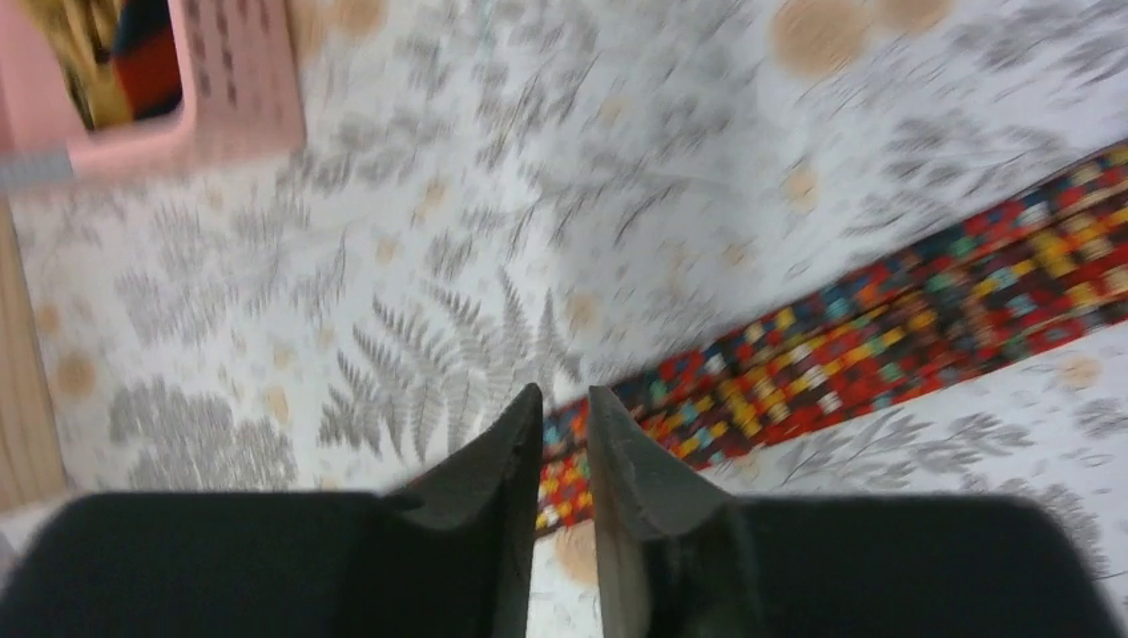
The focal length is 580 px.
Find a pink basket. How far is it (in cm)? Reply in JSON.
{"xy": [237, 120], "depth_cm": 25.0}
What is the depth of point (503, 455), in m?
0.094
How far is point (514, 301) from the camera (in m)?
0.291
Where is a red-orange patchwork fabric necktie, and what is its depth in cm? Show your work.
Location: (1004, 286)
Edges: (870, 265), (930, 391)
Span in the image = sqrt((930 - 870)^2 + (391 - 265)^2) = 140 px
Real span: about 6.1 cm
Distance from the camera = focal length * real span / span in the image = 580 * 6.1 / 140 = 25.3 cm
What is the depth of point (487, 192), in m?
0.288
